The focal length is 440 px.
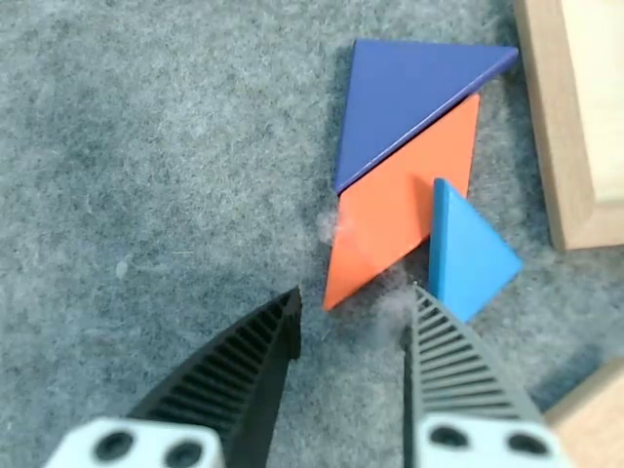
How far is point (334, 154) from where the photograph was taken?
0.457ft

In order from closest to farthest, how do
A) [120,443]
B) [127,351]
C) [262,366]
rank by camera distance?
[120,443] < [262,366] < [127,351]

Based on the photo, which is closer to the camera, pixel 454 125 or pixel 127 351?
pixel 454 125

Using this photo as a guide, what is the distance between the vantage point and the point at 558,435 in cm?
11.3

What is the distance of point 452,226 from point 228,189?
0.07 m

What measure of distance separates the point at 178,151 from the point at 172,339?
6.2 centimetres

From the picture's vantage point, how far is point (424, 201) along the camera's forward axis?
0.405 feet

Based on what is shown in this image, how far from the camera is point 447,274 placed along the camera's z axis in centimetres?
11.5

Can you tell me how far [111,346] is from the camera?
0.481 feet

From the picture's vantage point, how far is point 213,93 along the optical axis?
149mm

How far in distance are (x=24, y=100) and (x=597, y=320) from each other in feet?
0.66

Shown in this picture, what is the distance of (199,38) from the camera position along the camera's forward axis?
151 millimetres

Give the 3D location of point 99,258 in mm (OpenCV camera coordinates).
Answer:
(-72, 8, 151)

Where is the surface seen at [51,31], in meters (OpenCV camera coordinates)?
(-0.096, -0.075, 0.162)

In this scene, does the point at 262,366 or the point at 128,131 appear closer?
the point at 262,366

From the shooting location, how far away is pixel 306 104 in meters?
0.14

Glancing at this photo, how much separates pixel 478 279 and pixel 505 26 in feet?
0.26
